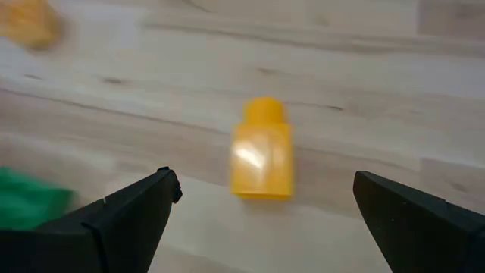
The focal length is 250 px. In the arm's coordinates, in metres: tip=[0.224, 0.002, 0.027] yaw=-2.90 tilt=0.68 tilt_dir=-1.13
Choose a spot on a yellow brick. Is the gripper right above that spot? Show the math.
Yellow brick: pixel (262, 152)
Spot straight below the gripper: (268, 184)
Error right in the image ≈ -0.003 m
Error up in the image ≈ 0.016 m
Image right, in the arm's axes = (cos(yaw), sin(yaw)) = (cos(-2.90), sin(-2.90)) = (-0.971, -0.239)
Image up, in the arm's axes = (-sin(yaw), cos(yaw)) = (0.239, -0.971)
Move = error right · image right + error up · image up = -0.003 · (-0.971, -0.239) + 0.016 · (0.239, -0.971) = (0.007, -0.015) m
Goal = tip + move = (0.224, 0.002) + (0.007, -0.015) = (0.231, -0.013) m
Length of the move = √(0.007² + (-0.015)²) = 0.017 m
Lined up (within 0.02 m)? 0.017 < 0.02, so yes
